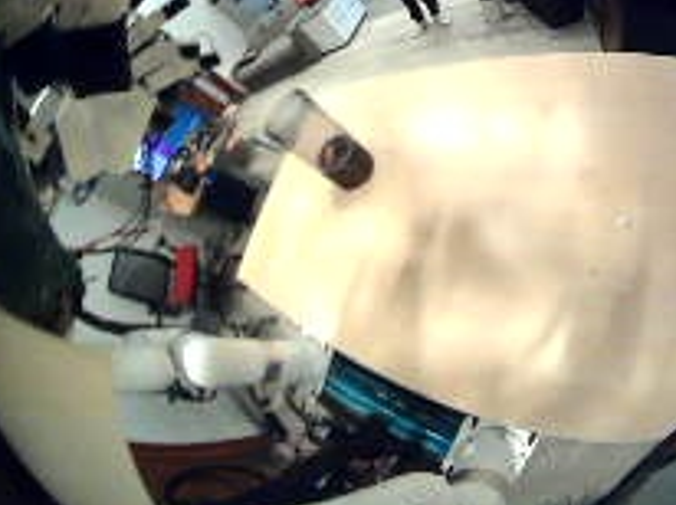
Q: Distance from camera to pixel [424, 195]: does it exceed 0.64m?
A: Nope.
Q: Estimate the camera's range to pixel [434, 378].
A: 0.396m.
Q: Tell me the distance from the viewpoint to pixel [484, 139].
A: 0.404m.
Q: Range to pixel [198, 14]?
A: 2.311m.
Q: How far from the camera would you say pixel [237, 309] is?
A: 2.125m.
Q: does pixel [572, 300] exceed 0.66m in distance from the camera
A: Nope.
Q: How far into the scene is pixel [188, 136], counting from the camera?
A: 1.608m.
